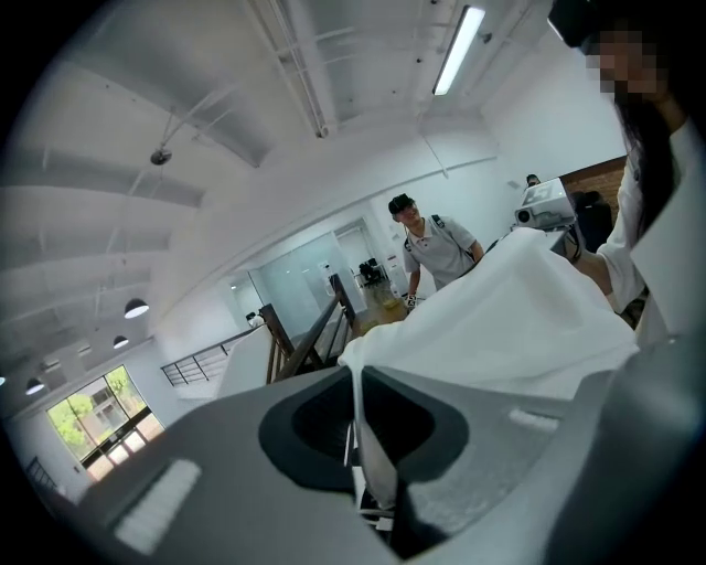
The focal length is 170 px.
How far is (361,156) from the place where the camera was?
85.29 inches

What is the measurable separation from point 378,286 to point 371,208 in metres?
3.341

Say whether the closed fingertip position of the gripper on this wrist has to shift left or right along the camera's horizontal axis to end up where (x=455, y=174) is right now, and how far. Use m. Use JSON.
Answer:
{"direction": "right", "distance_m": 1.585}

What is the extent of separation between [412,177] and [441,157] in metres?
0.657

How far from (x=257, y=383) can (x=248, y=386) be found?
6.95 inches

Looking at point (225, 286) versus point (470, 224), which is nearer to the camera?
point (470, 224)

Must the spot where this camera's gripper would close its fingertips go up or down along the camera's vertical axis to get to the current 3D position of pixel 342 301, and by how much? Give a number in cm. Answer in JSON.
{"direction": "down", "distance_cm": 20.1}

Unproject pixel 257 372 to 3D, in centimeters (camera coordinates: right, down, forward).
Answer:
(-148.7, 132.0, 212.5)

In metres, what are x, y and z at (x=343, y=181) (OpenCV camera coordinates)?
(-0.193, -1.550, 2.262)

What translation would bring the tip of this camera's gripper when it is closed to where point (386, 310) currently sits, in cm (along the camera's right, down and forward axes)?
(31.3, 22.3, 164.0)

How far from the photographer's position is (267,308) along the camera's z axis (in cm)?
275.4

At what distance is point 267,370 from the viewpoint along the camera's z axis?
2323mm

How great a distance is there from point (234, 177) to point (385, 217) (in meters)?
3.107

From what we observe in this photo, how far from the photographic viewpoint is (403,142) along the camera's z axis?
2.085 meters

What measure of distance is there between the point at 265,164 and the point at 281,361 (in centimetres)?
345.0

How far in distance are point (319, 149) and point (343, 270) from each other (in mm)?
2823

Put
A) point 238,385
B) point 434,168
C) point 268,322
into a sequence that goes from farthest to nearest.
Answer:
point 268,322 > point 434,168 > point 238,385

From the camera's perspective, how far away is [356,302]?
4.526 m

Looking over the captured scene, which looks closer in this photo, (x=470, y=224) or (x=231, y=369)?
(x=231, y=369)

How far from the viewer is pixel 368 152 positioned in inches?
84.62

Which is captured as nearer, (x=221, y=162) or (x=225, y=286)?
(x=221, y=162)

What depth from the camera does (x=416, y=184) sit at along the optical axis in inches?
89.45

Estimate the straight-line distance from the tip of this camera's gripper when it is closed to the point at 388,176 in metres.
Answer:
2.738

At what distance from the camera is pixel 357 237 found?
703.1 cm

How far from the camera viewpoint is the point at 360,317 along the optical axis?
75.46 inches

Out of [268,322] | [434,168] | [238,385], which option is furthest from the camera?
[268,322]

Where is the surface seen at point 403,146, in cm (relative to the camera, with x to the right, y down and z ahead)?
(72.2, -215.1, 209.7)
